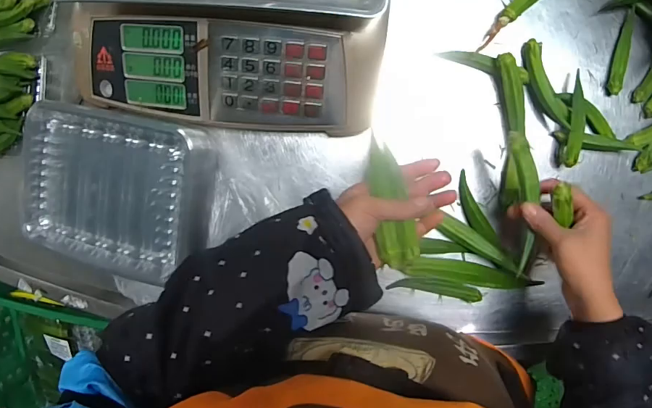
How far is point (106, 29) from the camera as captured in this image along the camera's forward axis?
15.61 inches

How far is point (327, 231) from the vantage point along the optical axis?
1.073ft

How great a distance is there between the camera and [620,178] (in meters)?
0.458

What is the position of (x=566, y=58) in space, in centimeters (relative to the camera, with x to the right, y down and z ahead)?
(28.0, -16.6, 44.7)

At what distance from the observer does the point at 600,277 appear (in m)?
0.334

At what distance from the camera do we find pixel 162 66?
1.376ft

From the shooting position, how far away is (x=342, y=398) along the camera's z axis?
0.741 feet

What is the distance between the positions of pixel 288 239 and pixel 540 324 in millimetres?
337

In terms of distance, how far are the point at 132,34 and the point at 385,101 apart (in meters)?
0.285

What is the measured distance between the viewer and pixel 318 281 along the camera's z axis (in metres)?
0.322

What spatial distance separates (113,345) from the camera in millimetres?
279

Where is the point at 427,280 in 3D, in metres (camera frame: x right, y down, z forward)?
(0.107, 0.084, 0.469)

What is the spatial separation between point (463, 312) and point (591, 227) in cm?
18.2

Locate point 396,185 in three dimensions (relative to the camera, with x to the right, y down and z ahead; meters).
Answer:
(0.061, -0.016, 0.384)

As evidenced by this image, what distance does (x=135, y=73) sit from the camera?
1.391ft
